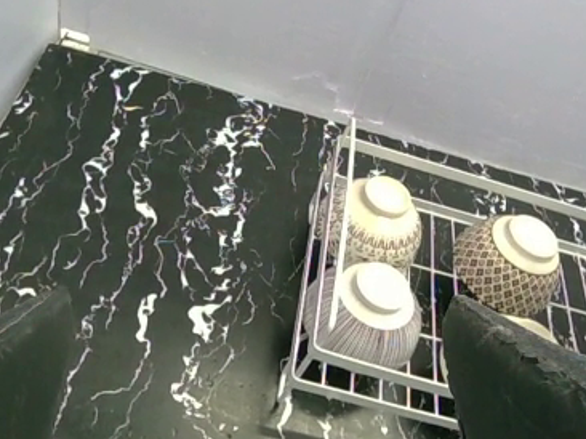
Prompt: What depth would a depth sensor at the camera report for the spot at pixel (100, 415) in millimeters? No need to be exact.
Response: 502

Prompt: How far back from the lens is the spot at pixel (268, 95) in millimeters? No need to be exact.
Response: 830

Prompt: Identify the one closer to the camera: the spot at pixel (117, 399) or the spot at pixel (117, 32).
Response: spot at pixel (117, 399)

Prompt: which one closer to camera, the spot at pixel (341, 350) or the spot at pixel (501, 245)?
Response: spot at pixel (341, 350)

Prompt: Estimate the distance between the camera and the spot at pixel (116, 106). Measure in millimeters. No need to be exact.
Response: 738

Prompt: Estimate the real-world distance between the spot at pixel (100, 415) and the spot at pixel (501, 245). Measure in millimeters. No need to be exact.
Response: 407

